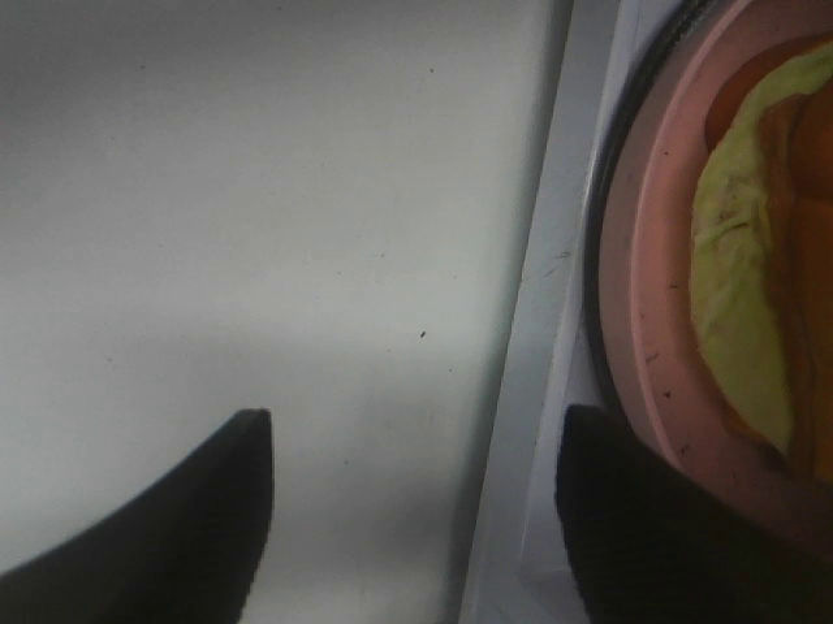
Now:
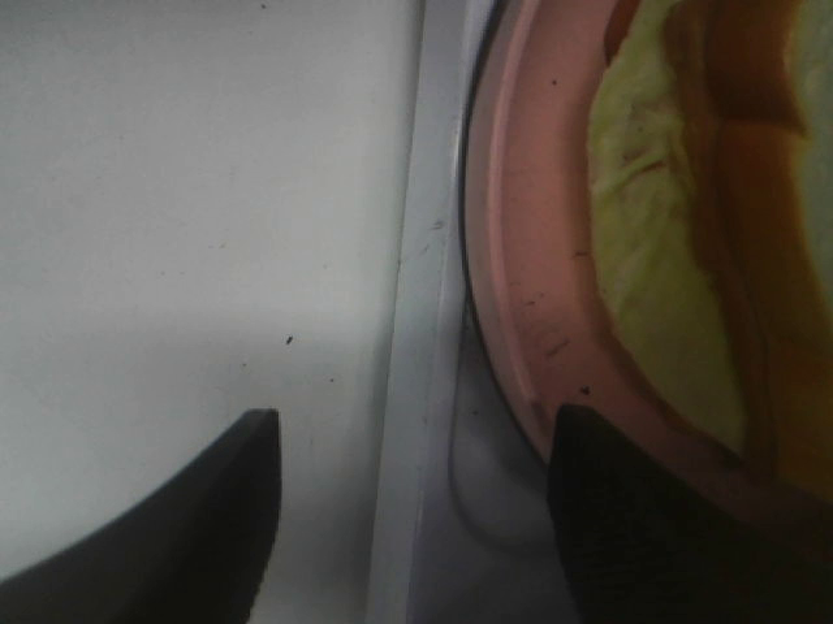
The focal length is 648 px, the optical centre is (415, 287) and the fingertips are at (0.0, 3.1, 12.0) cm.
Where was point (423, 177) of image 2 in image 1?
[551, 214]
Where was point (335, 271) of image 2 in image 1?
[462, 281]
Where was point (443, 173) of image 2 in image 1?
[574, 213]
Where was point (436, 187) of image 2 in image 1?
[566, 224]
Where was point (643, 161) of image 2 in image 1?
[734, 221]
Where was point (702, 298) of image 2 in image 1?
[768, 329]
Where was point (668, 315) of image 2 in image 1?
[742, 340]
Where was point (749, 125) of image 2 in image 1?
[825, 201]
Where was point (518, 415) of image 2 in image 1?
[625, 408]
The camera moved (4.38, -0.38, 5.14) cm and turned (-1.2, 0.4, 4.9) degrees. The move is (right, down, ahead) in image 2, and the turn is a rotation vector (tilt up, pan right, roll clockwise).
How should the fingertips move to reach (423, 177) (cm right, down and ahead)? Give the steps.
In image 1: (551, 214)
Lens distortion: small
Without the rotation = (551, 214) rotated by (1.2, -0.4, -4.9) degrees = (539, 189)
Disparity in x = 539 - 423 = 116 px
Pixels from centre = 539 - 415 = 124 px
Depth = (focal length * move right - pixels from centre * move ahead) / disparity = (648 * 4.38 - 124 * 5.14) / 116 = (2838.24 - 637.36) / 116 = 2200.88 / 116 = 19.0 cm
Right of the camera = (x - centre x) * depth / focal length = (423 - 415) * 19.0 / 648 = 0.2 cm
Down from the camera = (y - centre y) * depth / focal length = (177 - 287) * 19.0 / 648 = -3.2 cm
From the fingertips = (right, down, depth) - fingertips = (0.2, -3.2, 19.0) - (0.0, 3.1, 12.0) = (0.2, -6.3, 7.0) cm
Would the fingertips close on that exact spot? no
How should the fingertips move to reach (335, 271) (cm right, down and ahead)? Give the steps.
In image 1: (462, 281)
Lens distortion: small
Without the rotation = (462, 281) rotated by (1.2, -0.4, -4.9) degrees = (456, 264)
Disparity in x = 456 - 335 = 121 px
Pixels from centre = 456 - 415 = 41 px
Depth = (focal length * move right - pixels from centre * move ahead) / disparity = (648 * 4.38 - 41 * 5.14) / 121 = (2838.24 - 210.74) / 121 = 2627.5 / 121 = 21.7 cm
Right of the camera = (x - centre x) * depth / focal length = (335 - 415) * 21.7 / 648 = -2.7 cm
Down from the camera = (y - centre y) * depth / focal length = (271 - 287) * 21.7 / 648 = -0.5 cm
From the fingertips = (right, down, depth) - fingertips = (-2.7, -0.5, 21.7) - (0.0, 3.1, 12.0) = (-2.7, -3.6, 9.7) cm
Would the fingertips close on that exact spot? no
